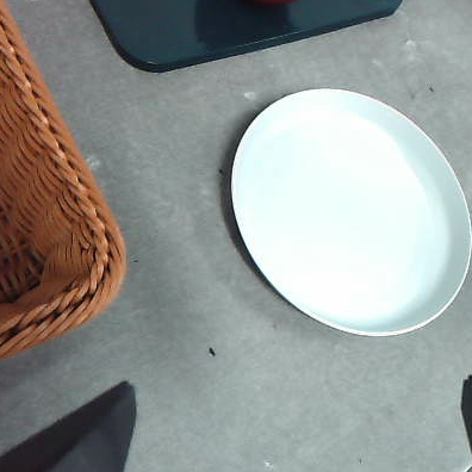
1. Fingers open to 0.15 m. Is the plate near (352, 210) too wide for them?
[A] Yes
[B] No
[A] Yes
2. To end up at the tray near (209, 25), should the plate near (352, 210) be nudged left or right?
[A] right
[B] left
[B] left
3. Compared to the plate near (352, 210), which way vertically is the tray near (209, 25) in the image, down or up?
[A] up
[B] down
[A] up
